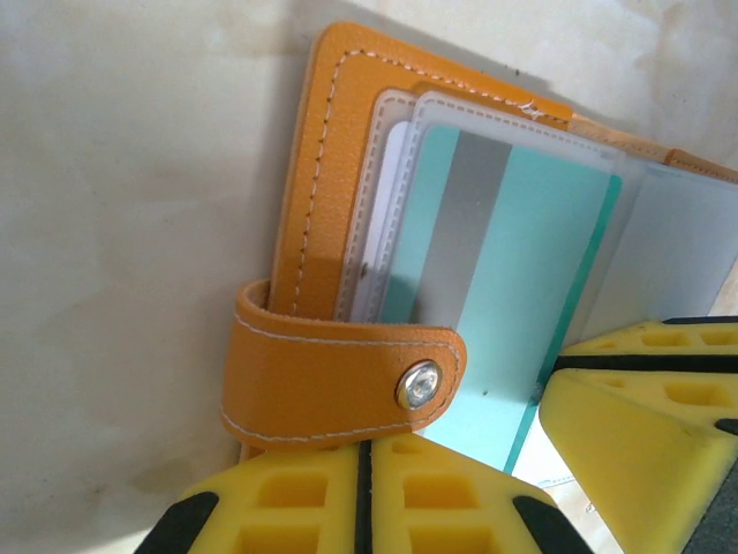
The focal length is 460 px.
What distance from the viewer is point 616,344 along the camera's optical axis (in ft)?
0.380

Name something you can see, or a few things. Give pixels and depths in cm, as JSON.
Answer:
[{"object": "paler card", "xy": [391, 221], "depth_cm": 8.0}, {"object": "orange strap", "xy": [336, 387], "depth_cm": 7.0}]

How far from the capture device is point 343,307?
0.080 meters

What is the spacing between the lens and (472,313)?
0.094 m

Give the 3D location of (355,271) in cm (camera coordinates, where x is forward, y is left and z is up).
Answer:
(8.0, 0.1, 0.2)

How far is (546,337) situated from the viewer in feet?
0.357

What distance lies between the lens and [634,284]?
0.123 metres

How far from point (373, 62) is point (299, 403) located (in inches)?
2.10

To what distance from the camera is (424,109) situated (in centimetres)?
7.6

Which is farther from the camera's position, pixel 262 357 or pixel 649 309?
pixel 649 309

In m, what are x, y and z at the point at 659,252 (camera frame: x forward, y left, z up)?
(0.124, -0.082, 0.008)

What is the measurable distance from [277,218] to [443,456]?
0.049 meters

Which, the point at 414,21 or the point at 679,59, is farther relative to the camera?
the point at 679,59

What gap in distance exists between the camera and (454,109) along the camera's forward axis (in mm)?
79

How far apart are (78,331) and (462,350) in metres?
0.062

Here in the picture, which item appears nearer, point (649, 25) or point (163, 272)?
point (163, 272)

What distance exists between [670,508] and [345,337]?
7.0 centimetres

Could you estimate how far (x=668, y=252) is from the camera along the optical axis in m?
0.126
